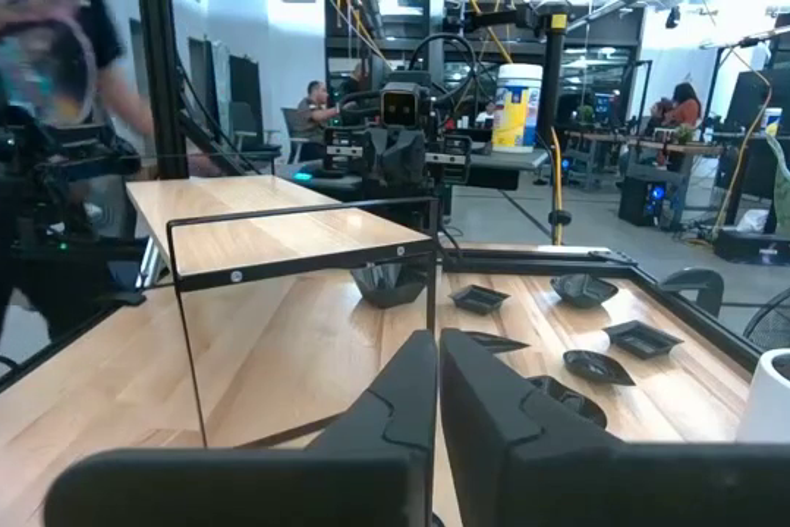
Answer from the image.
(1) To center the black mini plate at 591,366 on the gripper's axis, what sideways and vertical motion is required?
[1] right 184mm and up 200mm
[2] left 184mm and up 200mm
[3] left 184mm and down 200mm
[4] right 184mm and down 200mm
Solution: 4
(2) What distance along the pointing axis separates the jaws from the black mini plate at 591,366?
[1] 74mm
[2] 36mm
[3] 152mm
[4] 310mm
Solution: 4
